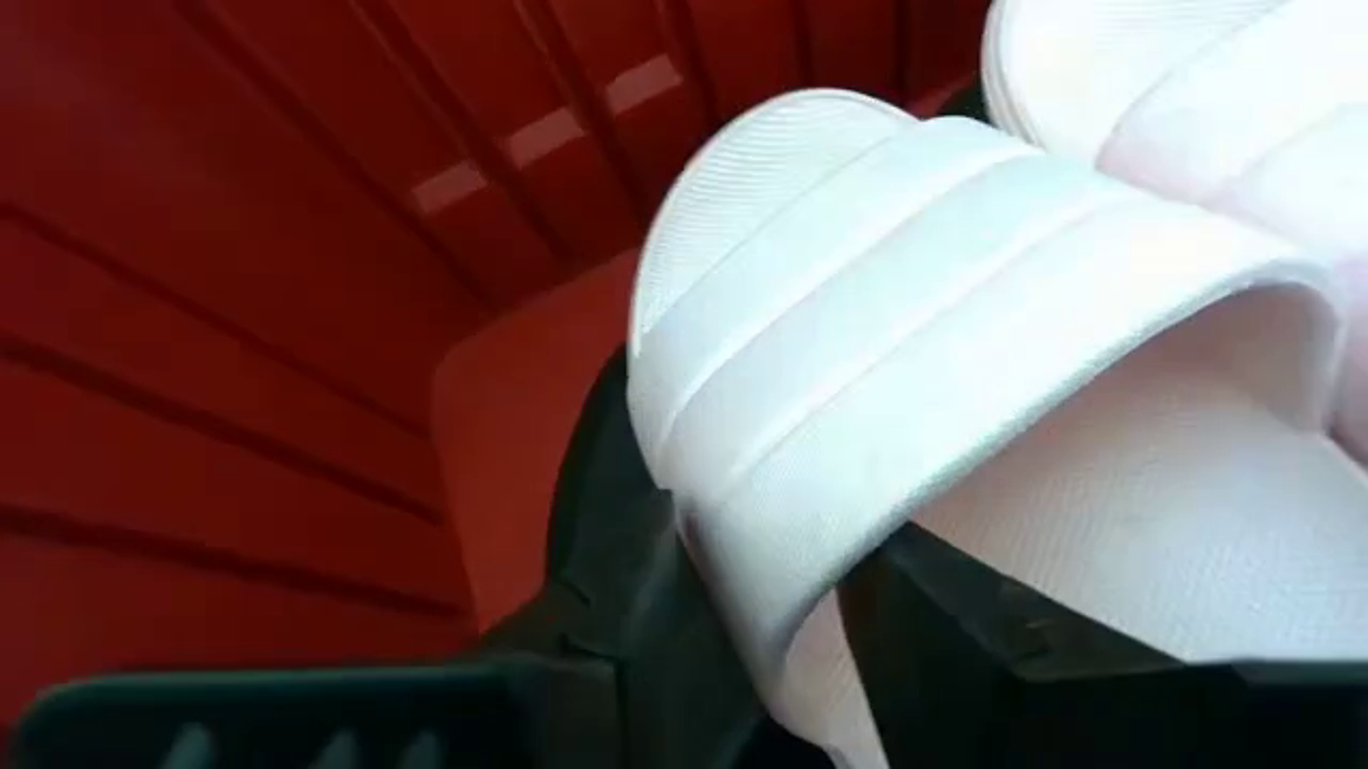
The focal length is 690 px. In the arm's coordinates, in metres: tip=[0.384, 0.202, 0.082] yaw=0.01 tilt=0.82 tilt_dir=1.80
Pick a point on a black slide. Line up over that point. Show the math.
Black slide: at (623, 537)
Going straight down, the gripper lands at: (753, 512)
Gap right in the picture ≈ -0.013 m
Gap up in the picture ≈ -0.010 m
Picture right, in the arm's axes = (cos(yaw), sin(yaw)) = (cos(0.01), sin(0.01)) = (1.000, 0.010)
Picture up, in the arm's axes = (-sin(yaw), cos(yaw)) = (-0.010, 1.000)
Move = gap right * picture right + gap up * picture up = -0.013 * (1.000, 0.010) + (-0.010) * (-0.010, 1.000) = (-0.013, -0.010) m
Goal = tip + move = (0.384, 0.202) + (-0.013, -0.010) = (0.371, 0.192) m
Length of the move = sqrt((-0.013)^2 + (-0.010)^2) = 0.016 m
Lined up already (within 0.02 m)? 0.016 < 0.02, so yes
